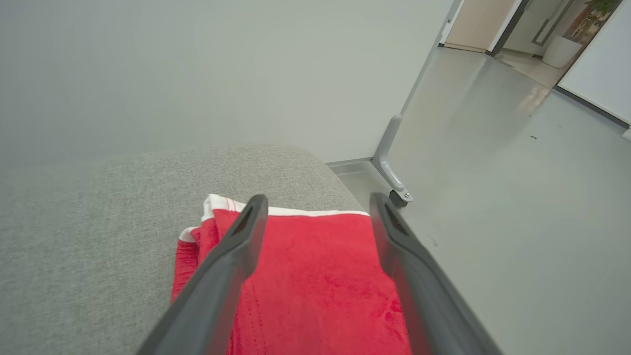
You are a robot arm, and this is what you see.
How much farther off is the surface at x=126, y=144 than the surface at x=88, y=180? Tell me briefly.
The surface at x=126, y=144 is farther by 26.7cm.
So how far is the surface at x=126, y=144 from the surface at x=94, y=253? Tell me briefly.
They're about 40.1cm apart.
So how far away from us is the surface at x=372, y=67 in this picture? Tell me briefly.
It's about 62.7cm away.
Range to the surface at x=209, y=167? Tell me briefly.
Its depth is about 28.8cm.
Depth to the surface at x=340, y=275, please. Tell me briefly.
The surface at x=340, y=275 sits about 18.6cm away.
